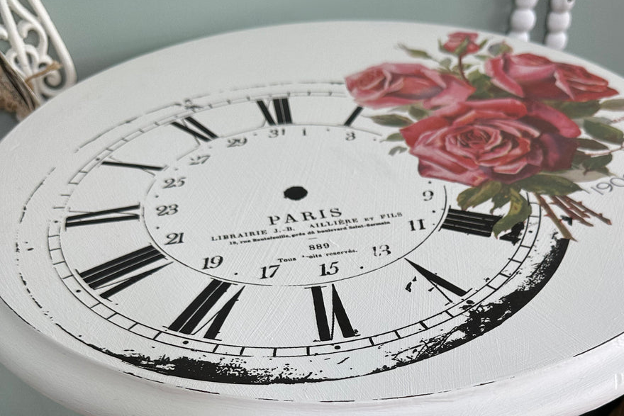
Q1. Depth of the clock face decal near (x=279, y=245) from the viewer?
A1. ~59.3cm

